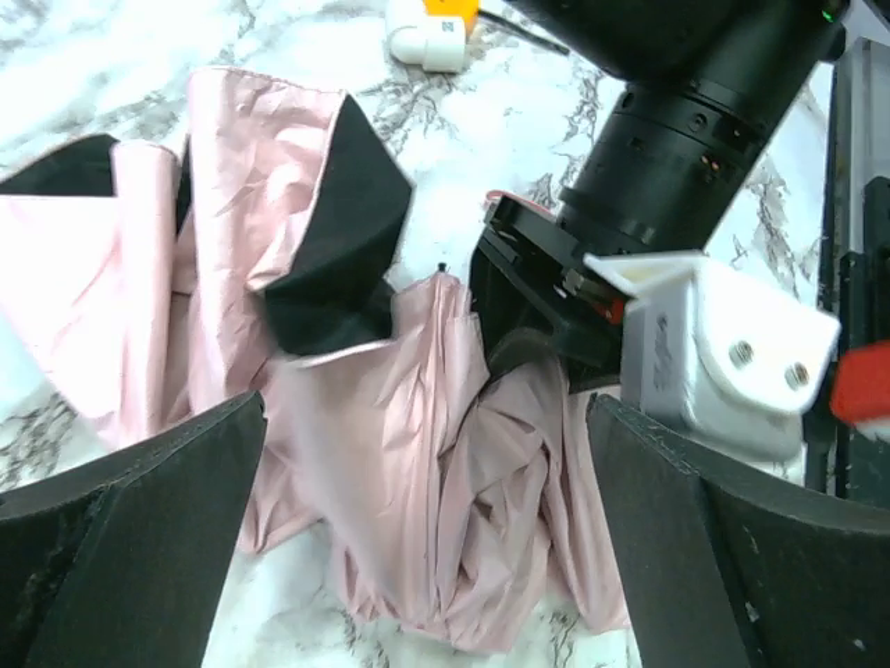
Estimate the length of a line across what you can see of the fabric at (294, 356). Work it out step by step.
True size: about 26.1 cm
Edge pixels: (124, 142), (515, 634)
Apparent size = sqrt((515 - 124)^2 + (634 - 142)^2) = 628 px
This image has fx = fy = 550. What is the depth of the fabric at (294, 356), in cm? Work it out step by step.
Distance = focal length * true size / apparent size = 550 * 26.1 / 628 = 22.9 cm
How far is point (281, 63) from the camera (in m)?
0.407
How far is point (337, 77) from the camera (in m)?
0.409
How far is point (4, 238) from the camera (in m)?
0.228
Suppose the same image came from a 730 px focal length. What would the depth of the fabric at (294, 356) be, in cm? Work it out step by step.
Distance = focal length * true size / apparent size = 730 * 26.1 / 628 = 30.3 cm
